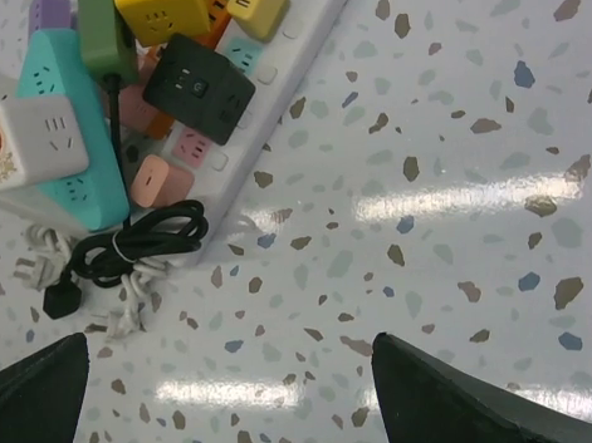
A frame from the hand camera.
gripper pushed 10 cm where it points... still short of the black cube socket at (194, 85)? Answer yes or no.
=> Yes.
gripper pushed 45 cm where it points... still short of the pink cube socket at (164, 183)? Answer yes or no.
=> No.
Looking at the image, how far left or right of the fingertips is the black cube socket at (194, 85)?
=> Left: 2.9 cm.
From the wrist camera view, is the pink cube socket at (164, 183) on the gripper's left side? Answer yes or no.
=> Yes.
